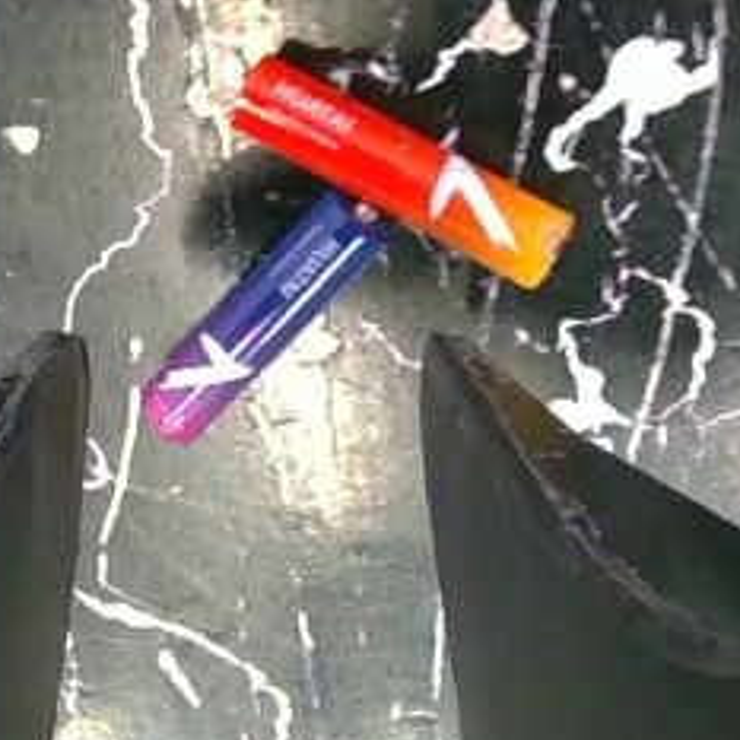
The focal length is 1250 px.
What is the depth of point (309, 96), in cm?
15.0
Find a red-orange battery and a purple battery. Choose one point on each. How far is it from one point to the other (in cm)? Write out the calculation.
Red-orange battery: pixel (293, 112), depth ≈ 15.0 cm
Purple battery: pixel (335, 246), depth ≈ 15.3 cm
Difference across the image ≈ 1.7 cm
Depth difference = 15.3 − 15.0 = 0.3 cm
Total distance = √(difference across the image² + depth difference²) = √(1.7² + 0.3²) = 1.7 cm
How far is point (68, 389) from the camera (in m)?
0.134
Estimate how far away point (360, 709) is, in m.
0.187
